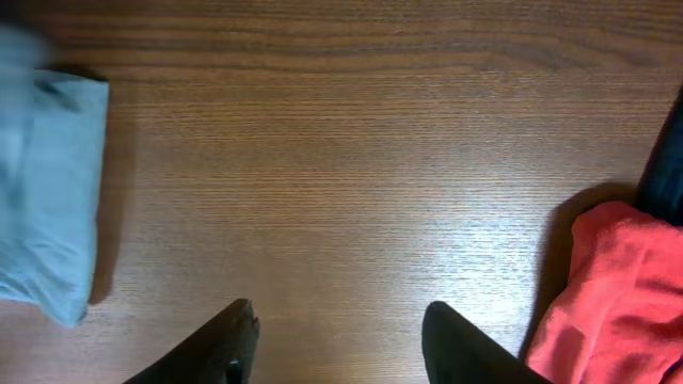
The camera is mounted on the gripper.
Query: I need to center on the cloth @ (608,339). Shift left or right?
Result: right
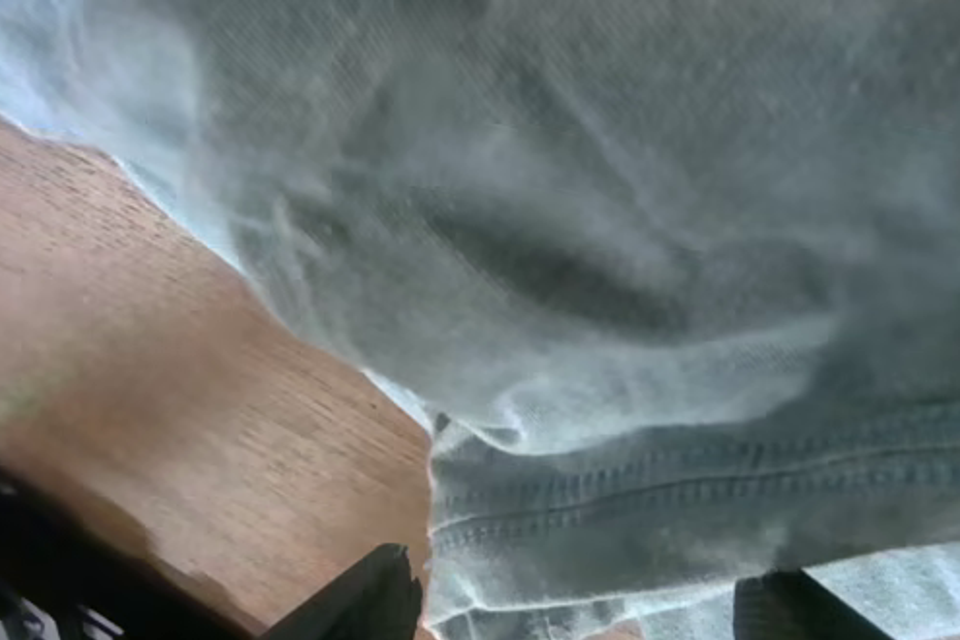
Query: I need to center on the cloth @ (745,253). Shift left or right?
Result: right
